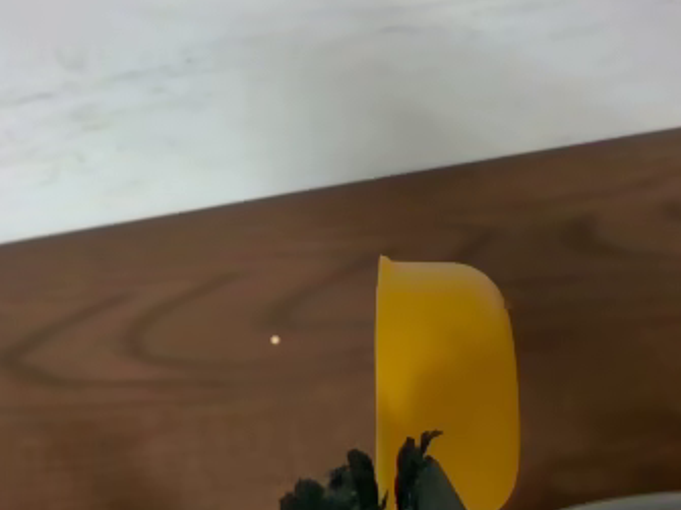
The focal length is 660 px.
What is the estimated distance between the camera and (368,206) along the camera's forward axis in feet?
1.70

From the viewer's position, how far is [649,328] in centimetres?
43.7

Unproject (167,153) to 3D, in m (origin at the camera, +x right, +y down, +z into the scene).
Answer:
(-0.122, -0.072, 0.479)

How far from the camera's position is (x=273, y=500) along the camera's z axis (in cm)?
41.0

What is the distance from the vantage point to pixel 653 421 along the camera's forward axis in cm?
40.5

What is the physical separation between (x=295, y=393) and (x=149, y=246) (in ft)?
0.57

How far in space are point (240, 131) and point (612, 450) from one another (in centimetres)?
32.4

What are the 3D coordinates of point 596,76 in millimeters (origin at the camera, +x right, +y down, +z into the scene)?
(184, -128, 469)

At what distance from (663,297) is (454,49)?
8.75 inches

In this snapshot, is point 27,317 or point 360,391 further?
point 27,317

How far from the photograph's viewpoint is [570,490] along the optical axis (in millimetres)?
390

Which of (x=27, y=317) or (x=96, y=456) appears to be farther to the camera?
(x=27, y=317)

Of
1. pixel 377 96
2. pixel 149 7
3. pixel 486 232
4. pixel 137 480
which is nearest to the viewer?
pixel 149 7

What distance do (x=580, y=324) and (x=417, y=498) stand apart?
39.8 cm

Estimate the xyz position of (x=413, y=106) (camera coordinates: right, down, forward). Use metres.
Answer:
(0.053, -0.105, 0.472)

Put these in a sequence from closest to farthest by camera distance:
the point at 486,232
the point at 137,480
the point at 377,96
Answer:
the point at 137,480, the point at 377,96, the point at 486,232

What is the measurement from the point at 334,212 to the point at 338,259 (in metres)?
0.04

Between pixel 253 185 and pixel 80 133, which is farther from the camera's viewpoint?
pixel 253 185

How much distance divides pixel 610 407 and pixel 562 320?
0.07m

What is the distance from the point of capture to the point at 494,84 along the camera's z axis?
0.46 m

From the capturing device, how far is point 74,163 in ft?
1.56

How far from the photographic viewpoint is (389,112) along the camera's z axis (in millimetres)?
472

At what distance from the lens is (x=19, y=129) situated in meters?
0.44
